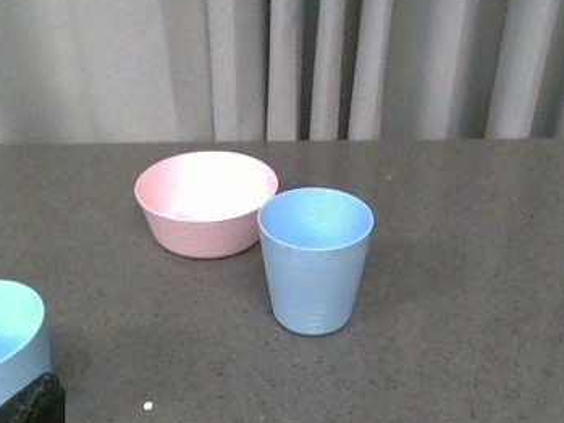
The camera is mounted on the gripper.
In this image, the depth of pixel (128, 275) is roughly 0.507 m.
Pixel (479, 391) appears at a camera distance of 0.401 m.
The depth gap between pixel (99, 399) and the farther pixel (286, 183) is 0.250 m.
Looking through the camera, pixel (472, 197) is about 0.620 m away.
Comparing pixel (222, 365) with pixel (112, 136), the object at greater depth is pixel (112, 136).
Going straight from pixel (99, 399) to pixel (222, 365) covers 0.080 m.
The distance separating pixel (128, 275) and pixel (286, 183) is roughly 0.202 m.
The distance separating pixel (472, 197) and pixel (112, 136) is roughly 0.397 m.
